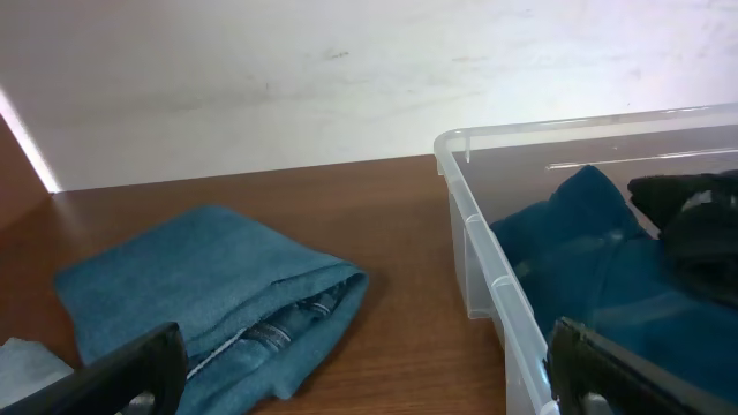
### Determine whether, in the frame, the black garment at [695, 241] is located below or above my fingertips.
above

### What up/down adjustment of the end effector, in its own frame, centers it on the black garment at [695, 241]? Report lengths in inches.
down: 2 in

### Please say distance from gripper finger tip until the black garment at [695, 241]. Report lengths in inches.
10 in

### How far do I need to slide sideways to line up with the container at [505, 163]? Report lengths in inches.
right: 5 in

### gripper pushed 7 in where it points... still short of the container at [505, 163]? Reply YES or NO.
YES

